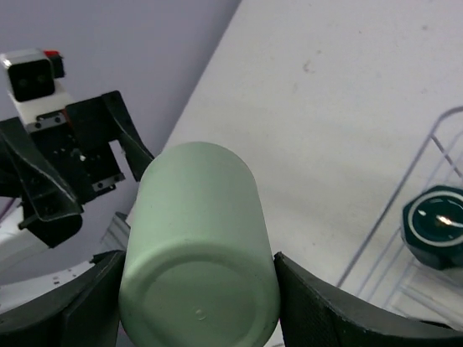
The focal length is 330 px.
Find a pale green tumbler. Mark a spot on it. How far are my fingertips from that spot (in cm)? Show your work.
Where the fingertips would meet: pixel (198, 246), depth ≈ 14.9 cm
Pale green tumbler: pixel (199, 301), depth ≈ 11.6 cm
Ahead = object depth − fingertip depth = 11.6 − 14.9 = -3.3 cm
Right of the fingertips ≈ 0.1 cm
Down from the fingertips ≈ 1.6 cm
Distance = √(ahead² + right² + down²) = √((-3.3)² + 0.1² + 1.6²) = 3.7 cm
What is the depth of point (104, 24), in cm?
68.6
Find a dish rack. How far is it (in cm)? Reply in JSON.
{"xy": [383, 274], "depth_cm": 40.6}
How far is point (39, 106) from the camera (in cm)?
33.2
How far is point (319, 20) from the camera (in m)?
0.608
